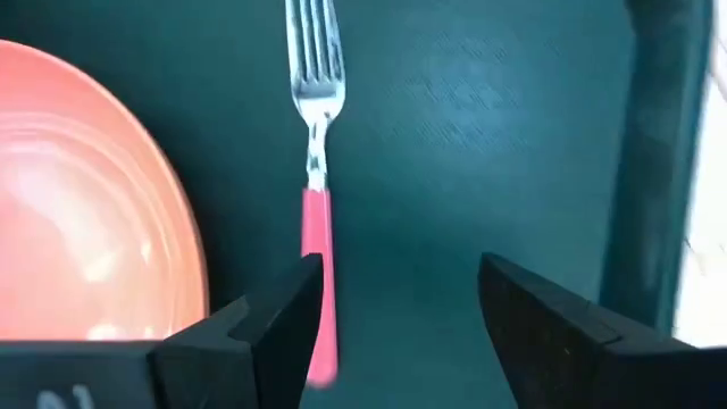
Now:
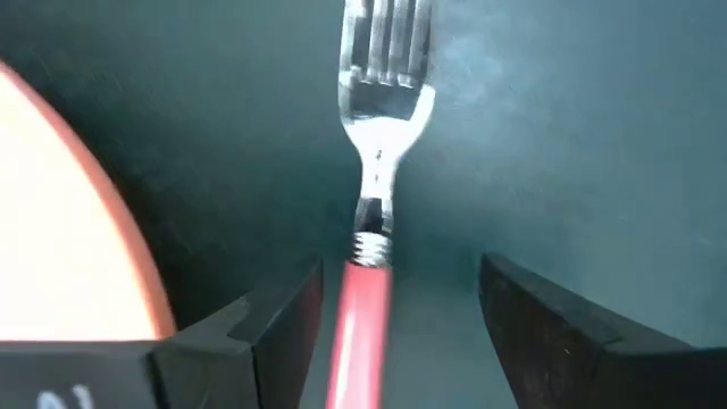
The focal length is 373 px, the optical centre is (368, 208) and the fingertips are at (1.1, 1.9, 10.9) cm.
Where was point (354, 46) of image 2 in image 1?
[296, 46]
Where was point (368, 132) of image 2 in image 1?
[310, 107]
